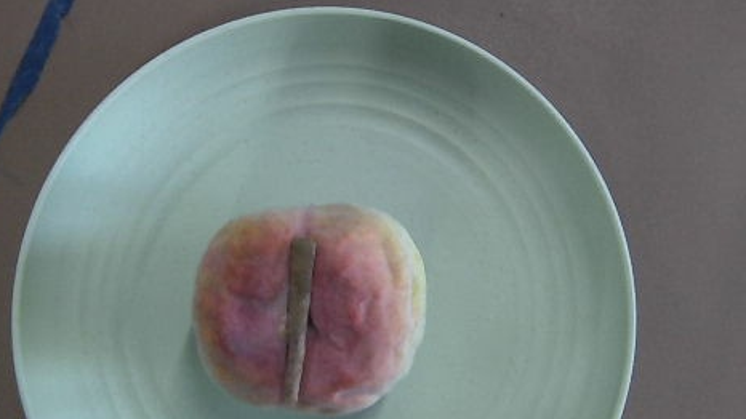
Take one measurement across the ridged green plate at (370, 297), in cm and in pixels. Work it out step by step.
True size ≈ 22.8 cm
Edges: (15, 297), (633, 297)
Apparent size = 633 - 15 = 618 px
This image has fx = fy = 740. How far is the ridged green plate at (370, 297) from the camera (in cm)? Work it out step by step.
Depth = focal length * true size / apparent size = 740 * 22.8 / 618 = 27.3 cm
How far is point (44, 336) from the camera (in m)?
0.276
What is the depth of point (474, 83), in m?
0.289
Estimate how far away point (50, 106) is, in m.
0.306
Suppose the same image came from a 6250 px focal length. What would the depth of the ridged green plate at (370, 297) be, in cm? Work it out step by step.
Depth = focal length * true size / apparent size = 6250 * 22.8 / 618 = 230.6 cm
